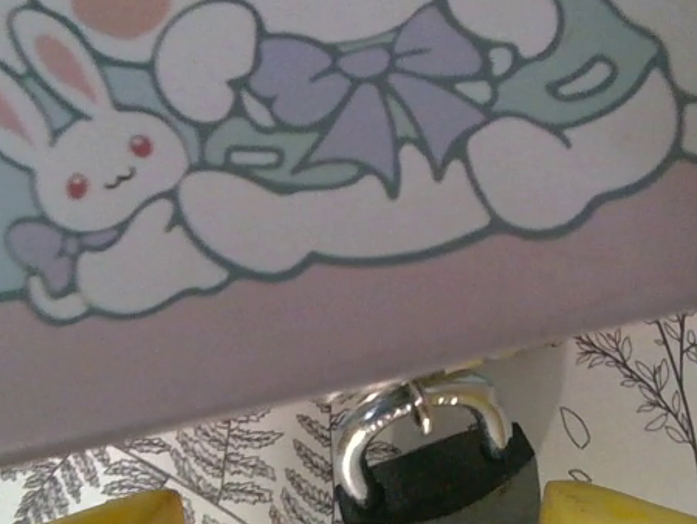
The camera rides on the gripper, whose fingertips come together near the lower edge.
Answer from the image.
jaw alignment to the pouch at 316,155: left: 5 mm, then up: 60 mm
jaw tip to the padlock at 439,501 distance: 12 mm
